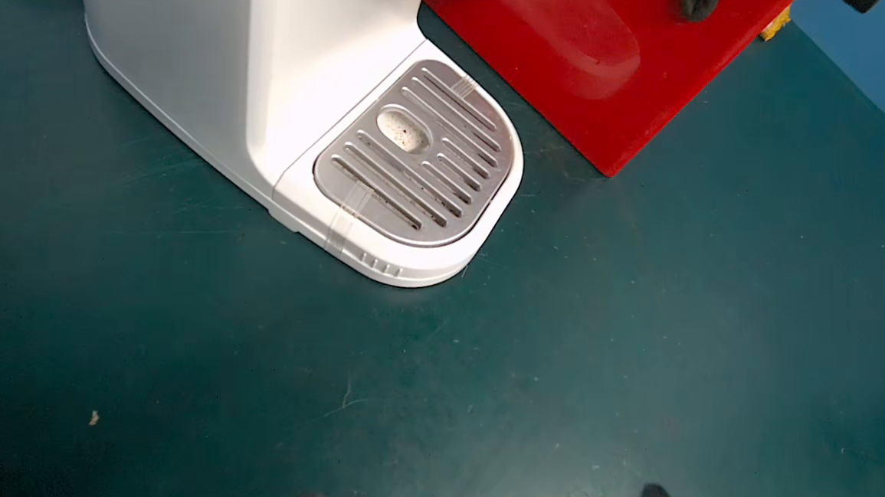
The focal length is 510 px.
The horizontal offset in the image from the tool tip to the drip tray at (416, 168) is 1 in left.
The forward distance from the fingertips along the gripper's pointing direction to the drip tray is 6 in.
